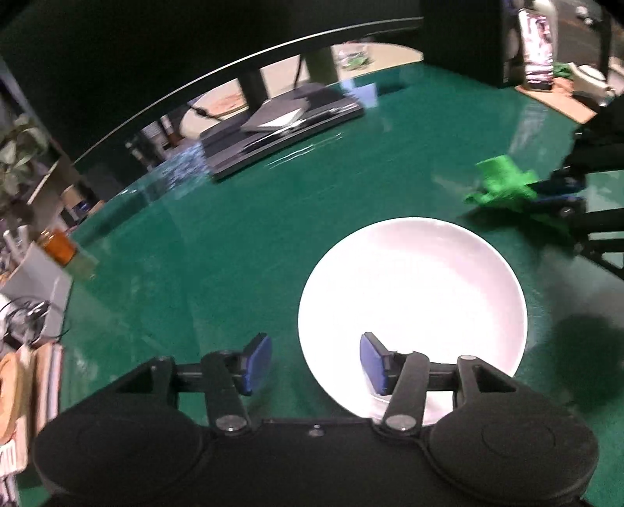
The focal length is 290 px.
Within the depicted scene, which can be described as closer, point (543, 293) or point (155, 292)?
point (543, 293)

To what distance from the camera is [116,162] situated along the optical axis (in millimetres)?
1454

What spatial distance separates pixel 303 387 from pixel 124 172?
197.8 cm

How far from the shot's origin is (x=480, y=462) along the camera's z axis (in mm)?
41

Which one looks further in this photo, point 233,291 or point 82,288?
point 82,288

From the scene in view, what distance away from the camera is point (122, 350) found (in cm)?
22.0

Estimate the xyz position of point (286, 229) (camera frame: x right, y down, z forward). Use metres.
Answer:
(-0.028, -0.035, 0.257)

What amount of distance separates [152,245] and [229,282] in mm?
138

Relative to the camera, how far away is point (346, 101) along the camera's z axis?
0.361 m

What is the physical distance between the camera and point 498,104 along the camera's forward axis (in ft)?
1.072

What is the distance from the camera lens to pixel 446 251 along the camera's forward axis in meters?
0.154

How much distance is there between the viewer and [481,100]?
13.30 inches

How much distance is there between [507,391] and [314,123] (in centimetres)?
36.3

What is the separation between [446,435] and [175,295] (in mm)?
248

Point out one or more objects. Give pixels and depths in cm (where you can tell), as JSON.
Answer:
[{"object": "dark box", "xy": [460, 35]}, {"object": "green tabletop", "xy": [242, 242], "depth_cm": 26.0}, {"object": "curved monitor", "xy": [194, 58], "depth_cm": 24.5}]

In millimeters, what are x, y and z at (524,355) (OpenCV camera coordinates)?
(133, 56, 145)

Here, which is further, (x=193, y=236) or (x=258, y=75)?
(x=258, y=75)

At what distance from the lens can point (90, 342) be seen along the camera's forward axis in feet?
0.770
